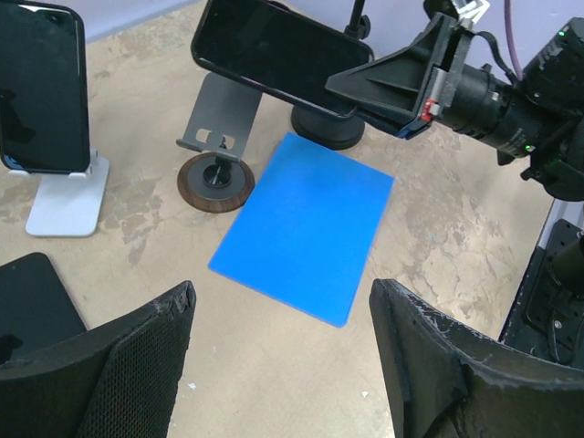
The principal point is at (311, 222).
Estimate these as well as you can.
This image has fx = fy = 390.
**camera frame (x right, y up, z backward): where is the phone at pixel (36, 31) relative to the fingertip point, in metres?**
(-0.236, 0.194, -0.194)

